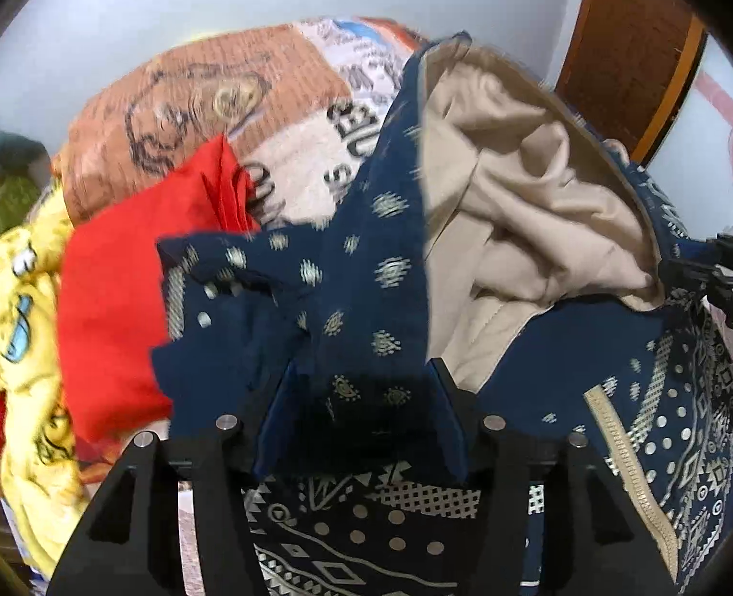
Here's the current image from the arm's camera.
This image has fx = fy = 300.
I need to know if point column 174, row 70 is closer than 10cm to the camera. no
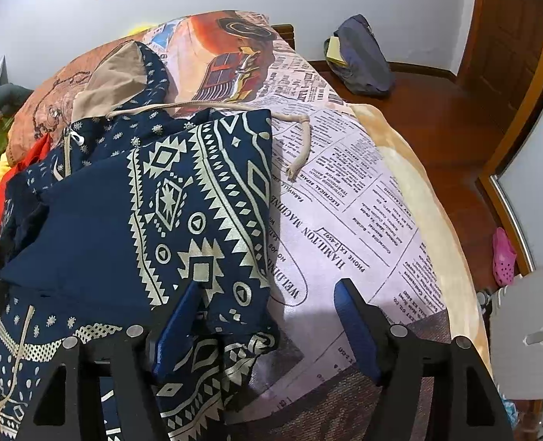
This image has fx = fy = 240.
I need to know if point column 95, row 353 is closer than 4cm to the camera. no
